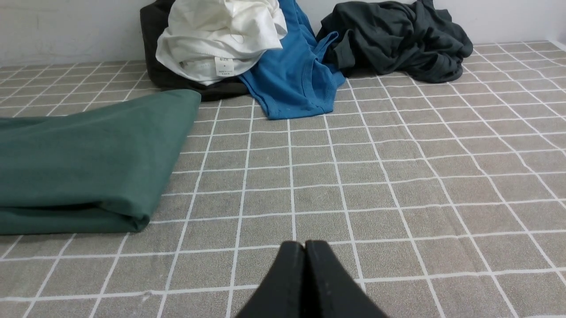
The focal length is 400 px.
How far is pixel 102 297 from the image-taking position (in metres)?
0.301

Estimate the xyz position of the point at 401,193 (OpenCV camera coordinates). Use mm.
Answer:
(107, 26, 390)

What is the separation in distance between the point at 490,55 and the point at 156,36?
55.9cm

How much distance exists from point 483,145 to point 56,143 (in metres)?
0.452

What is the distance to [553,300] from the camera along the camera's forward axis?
11.09 inches

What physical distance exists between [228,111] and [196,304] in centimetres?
32.1

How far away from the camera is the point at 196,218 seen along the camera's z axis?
0.371m

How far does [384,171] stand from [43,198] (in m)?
0.321

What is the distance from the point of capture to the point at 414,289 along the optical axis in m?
0.295

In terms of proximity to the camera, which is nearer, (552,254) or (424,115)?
(552,254)

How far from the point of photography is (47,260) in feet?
1.093

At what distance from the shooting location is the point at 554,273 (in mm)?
301

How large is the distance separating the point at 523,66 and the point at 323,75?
0.340m

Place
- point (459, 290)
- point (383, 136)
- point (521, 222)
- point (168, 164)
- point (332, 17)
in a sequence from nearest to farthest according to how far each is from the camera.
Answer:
point (459, 290), point (521, 222), point (168, 164), point (383, 136), point (332, 17)

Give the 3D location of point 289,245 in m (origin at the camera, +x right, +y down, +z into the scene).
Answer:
(-0.001, 0.022, 0.110)

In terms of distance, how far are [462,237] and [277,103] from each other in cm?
31.6

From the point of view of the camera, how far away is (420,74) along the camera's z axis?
62.2 cm

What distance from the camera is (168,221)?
1.209ft

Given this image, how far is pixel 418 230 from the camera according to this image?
34.5 centimetres

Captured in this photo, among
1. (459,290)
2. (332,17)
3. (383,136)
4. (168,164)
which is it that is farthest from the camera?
(332,17)

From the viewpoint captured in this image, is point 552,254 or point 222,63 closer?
point 552,254

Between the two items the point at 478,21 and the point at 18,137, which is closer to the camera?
the point at 18,137

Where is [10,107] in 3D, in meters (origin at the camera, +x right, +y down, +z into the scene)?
(-0.413, -0.087, 0.590)
